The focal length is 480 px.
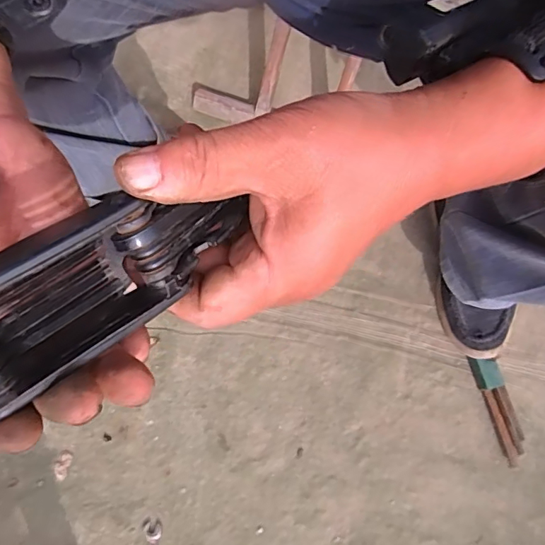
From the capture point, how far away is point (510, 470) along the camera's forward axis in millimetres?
620

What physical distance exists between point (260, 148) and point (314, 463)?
1.811 ft

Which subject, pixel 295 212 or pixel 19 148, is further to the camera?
pixel 19 148

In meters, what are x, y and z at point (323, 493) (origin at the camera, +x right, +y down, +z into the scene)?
(0.065, 0.285, 0.624)

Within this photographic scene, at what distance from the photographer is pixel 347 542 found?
0.61 m

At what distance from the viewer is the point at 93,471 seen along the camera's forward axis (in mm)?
617

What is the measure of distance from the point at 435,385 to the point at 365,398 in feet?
0.32

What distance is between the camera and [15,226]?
0.679 ft

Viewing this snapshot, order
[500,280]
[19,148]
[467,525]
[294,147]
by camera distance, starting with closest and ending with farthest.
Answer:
[294,147], [19,148], [500,280], [467,525]

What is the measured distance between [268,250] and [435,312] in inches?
21.76

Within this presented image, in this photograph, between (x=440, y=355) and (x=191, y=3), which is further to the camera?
(x=440, y=355)

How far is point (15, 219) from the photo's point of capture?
206mm

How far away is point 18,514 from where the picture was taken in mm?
612

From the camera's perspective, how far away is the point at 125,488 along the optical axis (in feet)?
2.03

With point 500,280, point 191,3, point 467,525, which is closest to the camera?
point 191,3

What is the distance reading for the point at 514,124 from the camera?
0.19 meters

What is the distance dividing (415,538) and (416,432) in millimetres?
126

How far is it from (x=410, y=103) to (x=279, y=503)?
56.7 centimetres

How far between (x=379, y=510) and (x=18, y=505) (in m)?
0.46

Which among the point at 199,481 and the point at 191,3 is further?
the point at 199,481

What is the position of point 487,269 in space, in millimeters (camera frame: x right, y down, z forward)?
(235, -4, 528)

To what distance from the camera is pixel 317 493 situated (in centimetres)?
62.4

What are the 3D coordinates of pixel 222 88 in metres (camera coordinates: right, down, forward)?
(-0.081, -0.297, 0.760)
